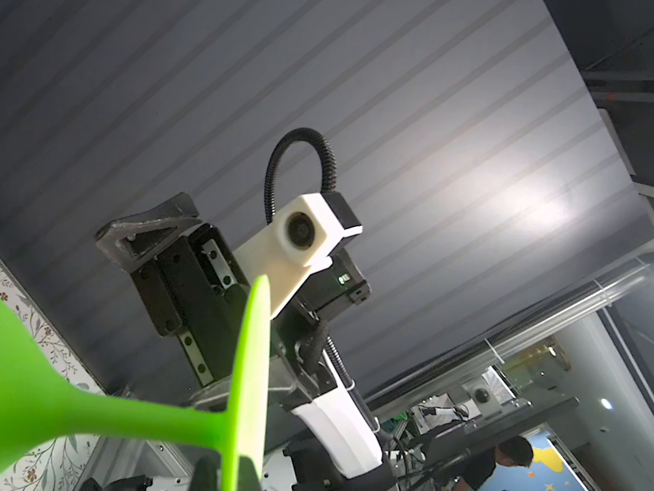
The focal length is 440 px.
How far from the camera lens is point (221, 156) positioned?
0.72 meters

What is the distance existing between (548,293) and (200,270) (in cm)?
71.7

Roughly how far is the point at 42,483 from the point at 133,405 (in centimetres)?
63.3

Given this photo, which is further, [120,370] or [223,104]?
[120,370]

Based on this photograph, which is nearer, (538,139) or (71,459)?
(71,459)

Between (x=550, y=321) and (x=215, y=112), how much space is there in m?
0.64

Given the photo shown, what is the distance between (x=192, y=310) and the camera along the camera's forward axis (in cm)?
29.2

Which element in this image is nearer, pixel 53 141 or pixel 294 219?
pixel 294 219

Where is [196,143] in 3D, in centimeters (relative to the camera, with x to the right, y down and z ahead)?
(-22.2, -16.2, 70.7)

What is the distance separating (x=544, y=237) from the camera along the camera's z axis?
0.82 metres

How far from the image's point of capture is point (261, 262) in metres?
0.29

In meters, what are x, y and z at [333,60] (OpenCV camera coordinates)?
(0.004, -0.270, 0.698)

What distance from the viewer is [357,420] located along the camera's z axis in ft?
1.78

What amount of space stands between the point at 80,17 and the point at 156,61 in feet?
0.46

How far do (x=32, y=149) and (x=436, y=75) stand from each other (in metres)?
0.68

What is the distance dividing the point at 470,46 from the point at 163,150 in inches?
19.64

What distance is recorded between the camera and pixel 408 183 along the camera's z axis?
2.523 ft

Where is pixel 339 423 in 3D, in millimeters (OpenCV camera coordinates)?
(7, 190, 526)

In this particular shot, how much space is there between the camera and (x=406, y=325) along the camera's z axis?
2.776 feet

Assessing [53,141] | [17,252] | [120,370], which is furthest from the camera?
[120,370]

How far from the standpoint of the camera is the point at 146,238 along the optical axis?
0.27 m

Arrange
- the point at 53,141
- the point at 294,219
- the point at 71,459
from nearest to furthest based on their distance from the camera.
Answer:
the point at 294,219 → the point at 71,459 → the point at 53,141

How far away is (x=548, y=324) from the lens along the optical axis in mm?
846
